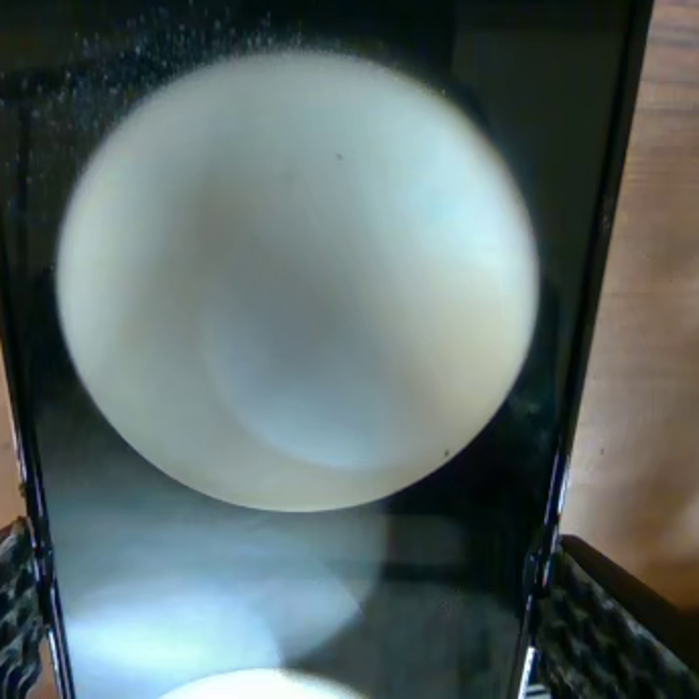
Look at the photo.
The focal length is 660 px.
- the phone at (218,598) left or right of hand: Left.
